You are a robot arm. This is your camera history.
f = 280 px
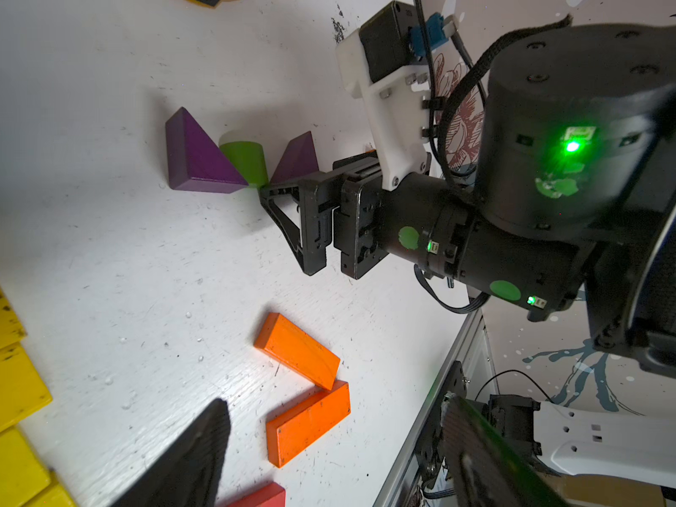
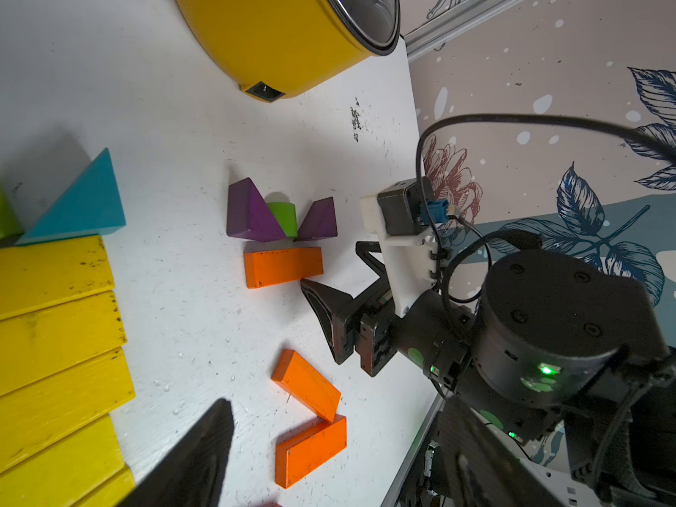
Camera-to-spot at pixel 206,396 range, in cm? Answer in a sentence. By my estimate, the spot at pixel 206,396 is 21.0 centimetres from the camera.
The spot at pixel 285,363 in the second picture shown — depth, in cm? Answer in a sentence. Seen from the camera, the spot at pixel 285,363 in the second picture shown lies at a depth of 26.1 centimetres.
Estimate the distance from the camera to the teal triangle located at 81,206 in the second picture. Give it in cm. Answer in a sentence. The distance between the lens and the teal triangle located at 81,206 in the second picture is 14.0 centimetres.
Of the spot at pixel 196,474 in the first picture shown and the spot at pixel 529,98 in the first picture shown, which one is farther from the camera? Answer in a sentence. Of the spot at pixel 529,98 in the first picture shown and the spot at pixel 196,474 in the first picture shown, the one farther from the camera is the spot at pixel 529,98 in the first picture shown.
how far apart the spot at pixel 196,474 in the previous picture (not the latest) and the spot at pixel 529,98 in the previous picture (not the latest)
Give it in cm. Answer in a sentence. A straight line from the spot at pixel 196,474 in the previous picture (not the latest) to the spot at pixel 529,98 in the previous picture (not the latest) would be 14.8 centimetres long.
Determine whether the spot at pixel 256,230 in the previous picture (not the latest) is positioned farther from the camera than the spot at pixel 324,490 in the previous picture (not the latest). No.
